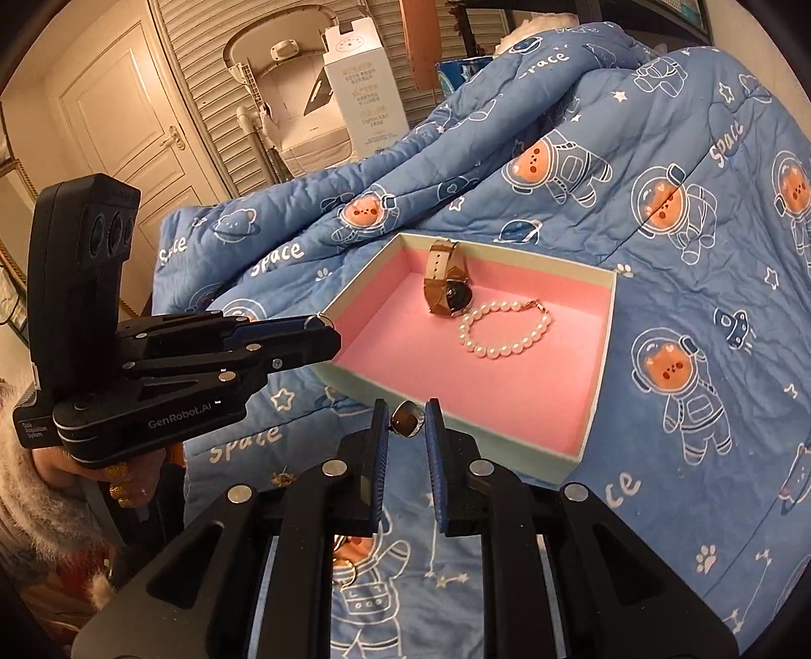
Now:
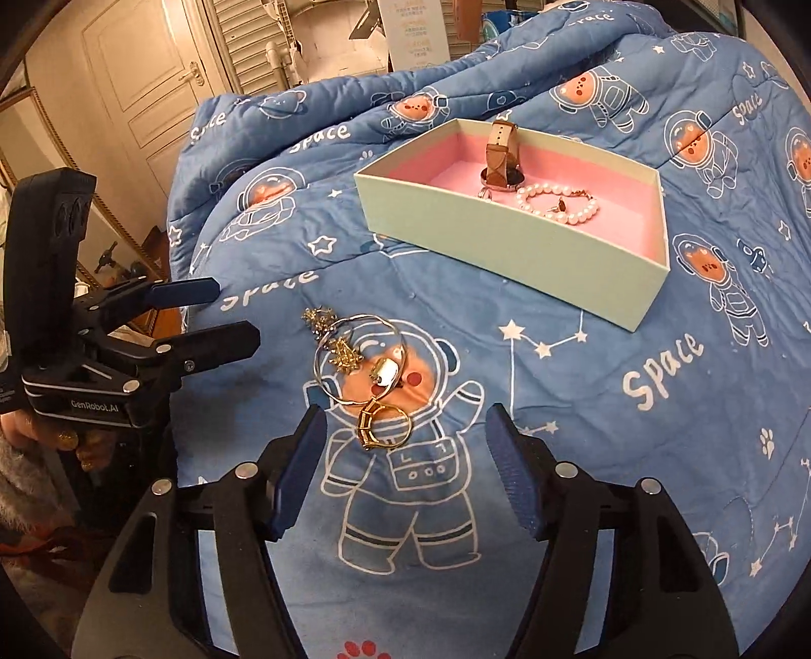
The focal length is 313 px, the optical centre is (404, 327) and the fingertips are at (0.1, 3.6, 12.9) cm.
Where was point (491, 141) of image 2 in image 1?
[428, 275]
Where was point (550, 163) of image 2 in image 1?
[499, 275]
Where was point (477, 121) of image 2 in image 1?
[422, 235]
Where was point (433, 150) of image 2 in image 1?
[379, 276]
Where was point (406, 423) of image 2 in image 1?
[352, 570]
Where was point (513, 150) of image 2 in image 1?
[459, 265]
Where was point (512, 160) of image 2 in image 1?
[459, 278]
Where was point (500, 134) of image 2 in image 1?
[437, 265]
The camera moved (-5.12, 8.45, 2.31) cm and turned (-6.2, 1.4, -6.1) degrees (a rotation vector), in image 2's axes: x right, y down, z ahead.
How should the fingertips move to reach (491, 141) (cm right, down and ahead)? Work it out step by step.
Match in image 1: (428, 275)
Lens distortion: too large to triangulate
Depth by eye ~ 21.1 cm
Right of the camera ~ 6.9 cm
Down from the camera ~ -14.8 cm
From the fingertips = (right, down, depth) - fingertips = (6.9, -14.8, 21.1) - (0.1, 3.6, 12.9) = (6.8, -18.4, 8.2) cm
Between the fingers? no
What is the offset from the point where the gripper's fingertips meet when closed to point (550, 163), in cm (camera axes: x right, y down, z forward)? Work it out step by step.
Match in image 1: (499, 275)
Lens distortion: too large to triangulate
Depth by eye ~ 23.5 cm
Right of the camera ~ 13.3 cm
Down from the camera ~ -14.9 cm
From the fingertips = (right, down, depth) - fingertips = (13.3, -14.9, 23.5) - (0.1, 3.6, 12.9) = (13.2, -18.5, 10.6) cm
Between the fingers? no
